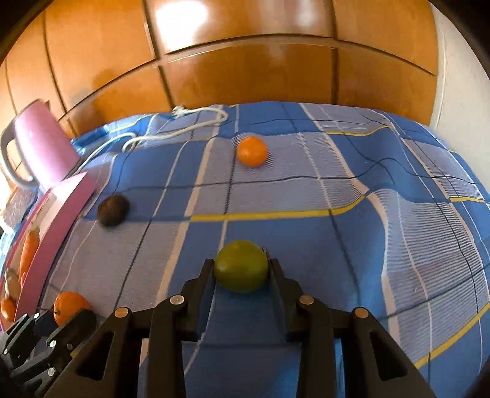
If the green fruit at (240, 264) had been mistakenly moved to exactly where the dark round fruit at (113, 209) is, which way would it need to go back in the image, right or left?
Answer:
right
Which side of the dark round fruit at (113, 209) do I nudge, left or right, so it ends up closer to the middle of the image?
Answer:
left
